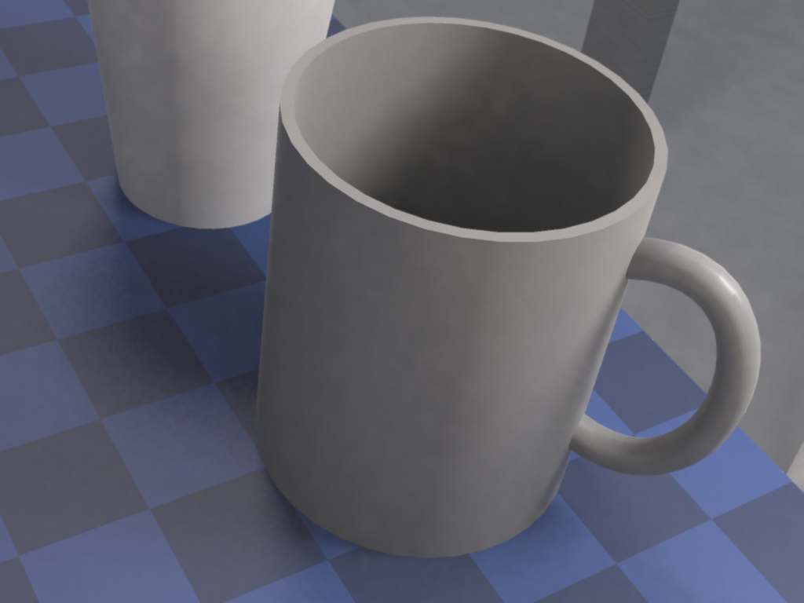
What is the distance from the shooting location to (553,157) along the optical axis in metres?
0.331

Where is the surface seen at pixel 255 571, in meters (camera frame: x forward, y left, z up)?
(0.314, 0.037, -0.068)

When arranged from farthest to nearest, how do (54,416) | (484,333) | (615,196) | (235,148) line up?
(235,148) > (54,416) > (615,196) > (484,333)

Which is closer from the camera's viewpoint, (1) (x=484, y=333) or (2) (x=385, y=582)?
(1) (x=484, y=333)

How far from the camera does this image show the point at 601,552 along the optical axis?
33.3cm

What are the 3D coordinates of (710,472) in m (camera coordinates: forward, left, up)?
(0.360, -0.089, -0.049)

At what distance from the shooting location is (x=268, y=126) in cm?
38.7

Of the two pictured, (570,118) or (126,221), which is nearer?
(570,118)

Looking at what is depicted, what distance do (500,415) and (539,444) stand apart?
0.022 metres

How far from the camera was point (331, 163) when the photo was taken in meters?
0.329

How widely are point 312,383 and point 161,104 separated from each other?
4.73 inches

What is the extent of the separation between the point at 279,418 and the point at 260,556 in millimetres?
36

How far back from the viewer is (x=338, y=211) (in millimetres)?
262

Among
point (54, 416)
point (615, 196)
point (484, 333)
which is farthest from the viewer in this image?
point (54, 416)

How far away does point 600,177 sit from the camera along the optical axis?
0.320m

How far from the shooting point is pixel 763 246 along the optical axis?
1951 millimetres

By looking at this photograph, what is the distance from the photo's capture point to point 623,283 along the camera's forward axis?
28.9 centimetres

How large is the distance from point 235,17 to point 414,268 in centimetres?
12.6

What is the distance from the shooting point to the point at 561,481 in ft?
1.147

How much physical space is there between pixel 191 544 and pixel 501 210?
0.409 feet

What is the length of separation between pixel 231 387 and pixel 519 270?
12.9 centimetres

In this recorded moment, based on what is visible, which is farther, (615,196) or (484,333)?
(615,196)

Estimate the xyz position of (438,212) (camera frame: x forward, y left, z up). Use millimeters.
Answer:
(357, -10, 26)
